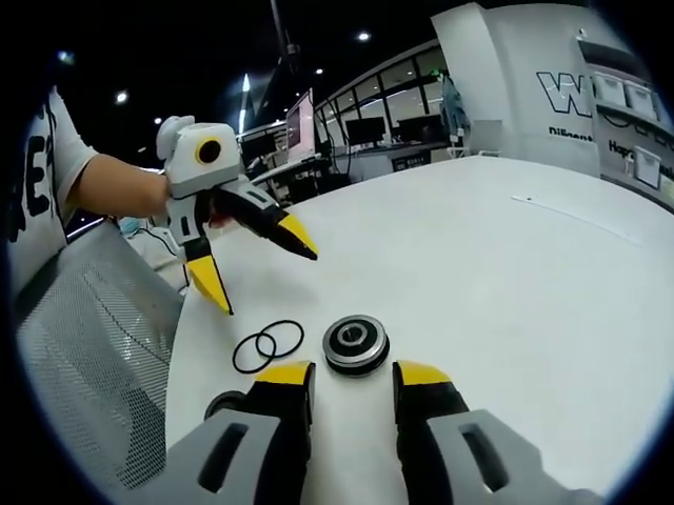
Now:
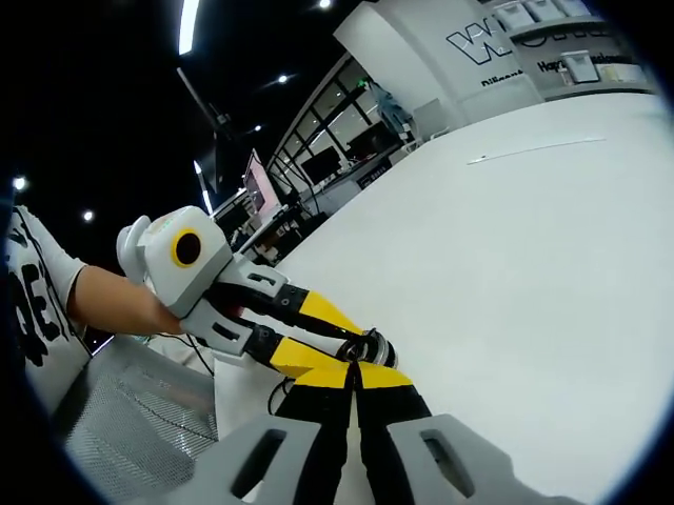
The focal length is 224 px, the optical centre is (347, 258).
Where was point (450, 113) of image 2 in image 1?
[507, 140]
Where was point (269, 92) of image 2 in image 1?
[345, 42]
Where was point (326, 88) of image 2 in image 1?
[401, 63]
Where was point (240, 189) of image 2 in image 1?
[278, 121]
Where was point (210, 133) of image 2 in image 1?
[275, 56]
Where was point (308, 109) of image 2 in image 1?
[374, 74]
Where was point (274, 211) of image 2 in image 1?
[305, 155]
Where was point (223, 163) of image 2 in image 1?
[274, 90]
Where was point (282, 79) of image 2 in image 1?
[363, 37]
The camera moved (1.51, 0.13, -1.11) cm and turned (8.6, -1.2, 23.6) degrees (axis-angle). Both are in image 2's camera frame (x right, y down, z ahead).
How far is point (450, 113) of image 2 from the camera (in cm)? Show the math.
In image 1: (507, 140)
Lens distortion: too large to triangulate
Estimated depth ≈ 168.8 cm
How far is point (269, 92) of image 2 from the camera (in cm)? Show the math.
In image 1: (345, 42)
Lens distortion: too large to triangulate
Estimated depth ≈ 265.2 cm
